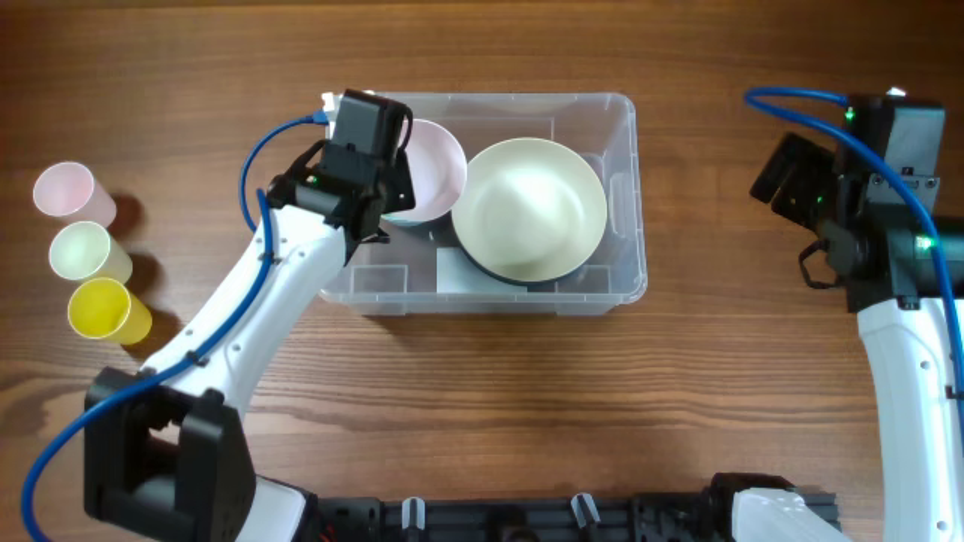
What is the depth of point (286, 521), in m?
0.656
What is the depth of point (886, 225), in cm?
44.2
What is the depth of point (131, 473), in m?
0.447
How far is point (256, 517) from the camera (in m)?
0.580
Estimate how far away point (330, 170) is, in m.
0.612
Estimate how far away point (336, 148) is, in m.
0.607
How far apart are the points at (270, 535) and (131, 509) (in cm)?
21.4
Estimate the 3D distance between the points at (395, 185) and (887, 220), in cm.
46.4
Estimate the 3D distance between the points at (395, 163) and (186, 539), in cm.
42.1
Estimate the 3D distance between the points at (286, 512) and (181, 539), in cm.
22.3
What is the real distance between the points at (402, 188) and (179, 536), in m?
0.411
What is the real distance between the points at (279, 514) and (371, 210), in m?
0.298
